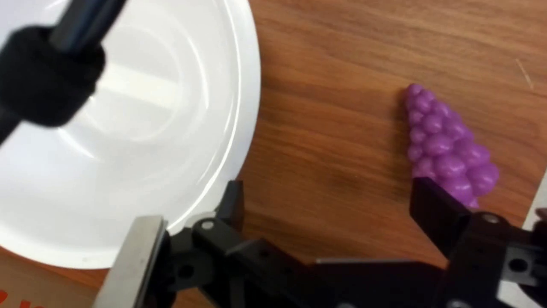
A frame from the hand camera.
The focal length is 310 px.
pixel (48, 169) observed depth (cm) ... 22.5
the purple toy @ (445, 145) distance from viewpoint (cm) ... 17.5
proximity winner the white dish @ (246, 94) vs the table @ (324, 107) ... white dish
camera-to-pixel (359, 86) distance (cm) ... 21.3
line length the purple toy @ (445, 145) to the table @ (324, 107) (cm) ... 8.0
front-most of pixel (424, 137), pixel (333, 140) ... pixel (424, 137)
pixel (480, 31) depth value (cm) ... 19.8
